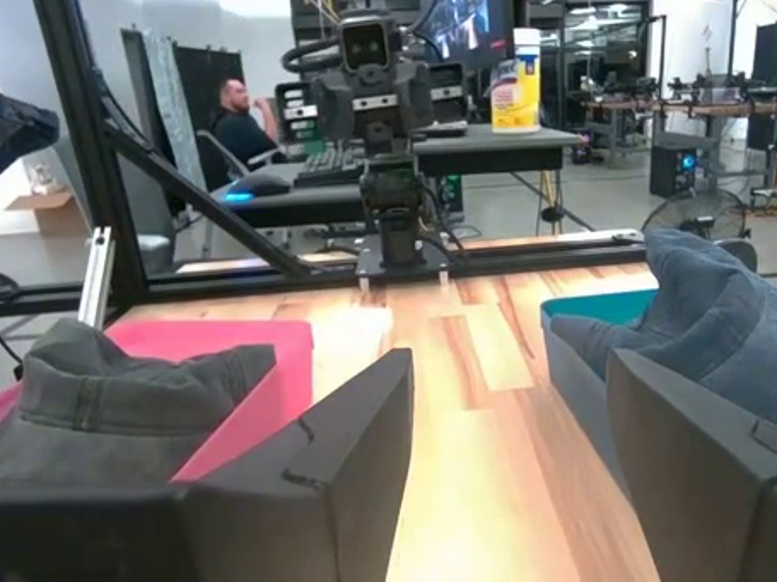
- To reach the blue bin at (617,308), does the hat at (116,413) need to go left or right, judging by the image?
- Right
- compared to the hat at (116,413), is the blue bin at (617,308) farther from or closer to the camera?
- Farther
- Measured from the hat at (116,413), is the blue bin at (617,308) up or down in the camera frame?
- Up
